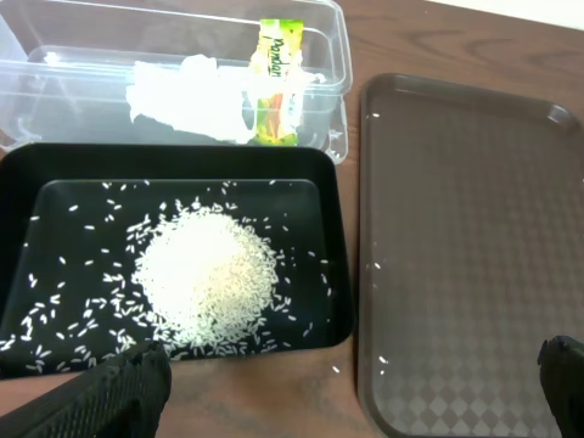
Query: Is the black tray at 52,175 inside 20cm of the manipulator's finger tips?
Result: No.
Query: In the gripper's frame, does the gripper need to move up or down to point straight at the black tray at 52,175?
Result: Down.
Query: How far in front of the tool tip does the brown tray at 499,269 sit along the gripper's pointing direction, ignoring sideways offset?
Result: 26.6cm.
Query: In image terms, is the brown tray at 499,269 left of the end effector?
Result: No.
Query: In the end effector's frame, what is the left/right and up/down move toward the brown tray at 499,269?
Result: 14.9cm right / 14.9cm down.
